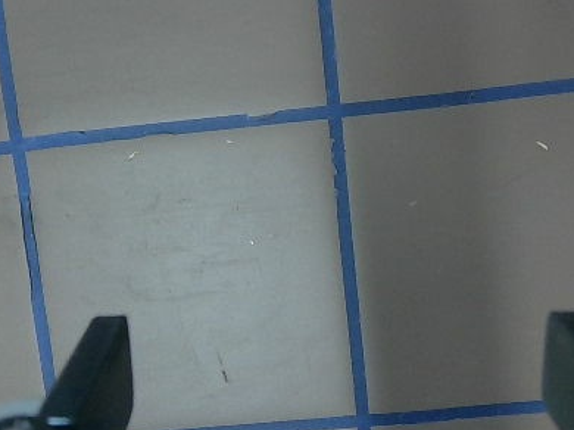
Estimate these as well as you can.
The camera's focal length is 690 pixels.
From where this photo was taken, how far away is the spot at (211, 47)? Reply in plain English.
The depth is 49.5 cm.
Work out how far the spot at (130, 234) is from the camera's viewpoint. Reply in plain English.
52.3 cm, roughly.
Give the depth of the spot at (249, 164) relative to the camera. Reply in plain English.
Roughly 50.9 cm from the viewpoint.
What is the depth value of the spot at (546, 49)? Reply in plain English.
Depth: 48.4 cm.
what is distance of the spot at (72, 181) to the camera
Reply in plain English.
The spot at (72, 181) sits about 51.8 cm away.
